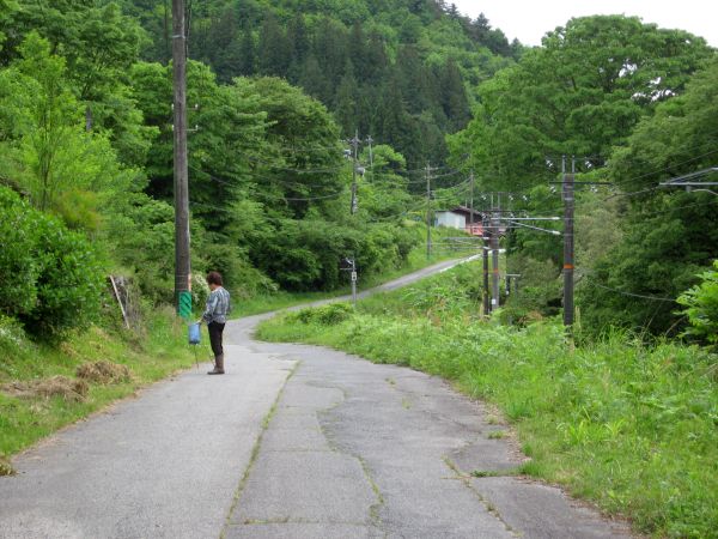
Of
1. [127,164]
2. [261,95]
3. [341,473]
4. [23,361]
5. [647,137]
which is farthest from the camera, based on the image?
[261,95]

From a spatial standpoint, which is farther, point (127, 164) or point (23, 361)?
point (127, 164)

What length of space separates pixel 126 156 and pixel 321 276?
29693 millimetres

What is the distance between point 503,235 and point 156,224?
25.0m

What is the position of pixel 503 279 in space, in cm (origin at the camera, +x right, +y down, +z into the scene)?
(1125, 79, 6788)

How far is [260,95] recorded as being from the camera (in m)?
67.0

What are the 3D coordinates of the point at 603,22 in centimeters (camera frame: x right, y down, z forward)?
(1364, -1377, 4847)

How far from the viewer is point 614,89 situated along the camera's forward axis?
47.5 m

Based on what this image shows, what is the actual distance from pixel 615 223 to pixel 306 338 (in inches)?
612

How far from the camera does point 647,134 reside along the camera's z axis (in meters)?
32.6

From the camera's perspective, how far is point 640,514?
6.07m

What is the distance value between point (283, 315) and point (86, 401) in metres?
37.8

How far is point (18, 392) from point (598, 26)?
44.7 m

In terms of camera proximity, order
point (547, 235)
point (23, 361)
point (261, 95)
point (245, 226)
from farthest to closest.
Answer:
1. point (261, 95)
2. point (245, 226)
3. point (547, 235)
4. point (23, 361)

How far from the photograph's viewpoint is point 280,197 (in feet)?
222

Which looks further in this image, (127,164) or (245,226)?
(245,226)

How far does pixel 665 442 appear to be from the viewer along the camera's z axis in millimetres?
7988

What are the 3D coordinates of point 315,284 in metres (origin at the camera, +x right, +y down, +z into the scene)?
(-3.40, 1.17, 67.75)

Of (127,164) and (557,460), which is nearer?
(557,460)

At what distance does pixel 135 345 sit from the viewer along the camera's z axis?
58.2 ft

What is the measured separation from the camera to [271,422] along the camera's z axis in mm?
9977

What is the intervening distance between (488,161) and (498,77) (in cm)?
684

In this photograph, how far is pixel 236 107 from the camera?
55.8 metres
